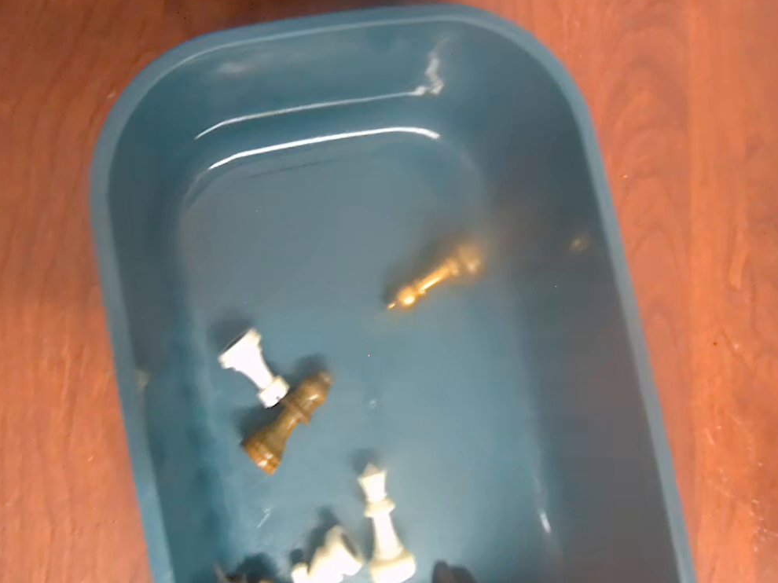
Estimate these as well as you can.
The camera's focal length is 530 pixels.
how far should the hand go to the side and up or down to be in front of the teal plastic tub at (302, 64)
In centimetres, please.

It needs 1.8 centimetres to the left and 6.8 centimetres up.

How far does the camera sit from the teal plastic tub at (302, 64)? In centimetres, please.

Around 18.8 centimetres.

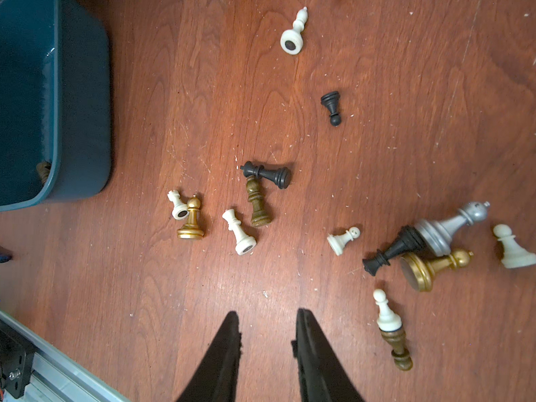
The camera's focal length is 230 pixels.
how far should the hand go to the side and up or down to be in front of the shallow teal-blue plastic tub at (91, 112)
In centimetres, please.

It needs 20.6 centimetres to the left and 5.2 centimetres up.

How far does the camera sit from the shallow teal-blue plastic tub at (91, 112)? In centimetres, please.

Around 25.6 centimetres.

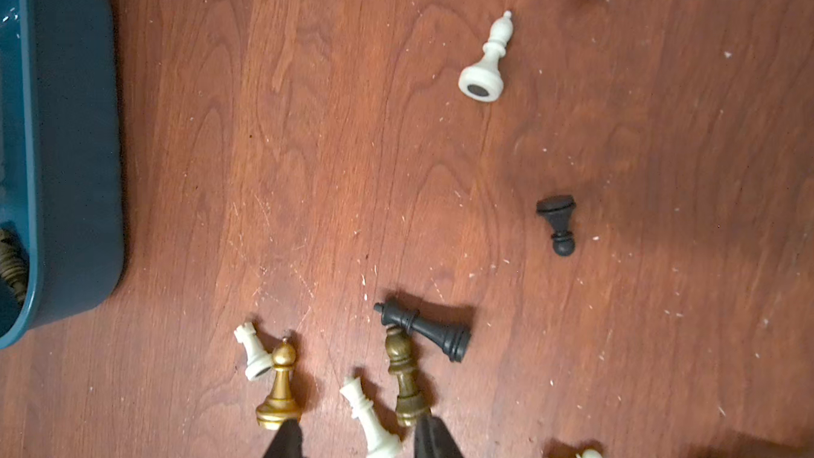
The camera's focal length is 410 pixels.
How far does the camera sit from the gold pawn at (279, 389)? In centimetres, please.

Around 22.1 centimetres.

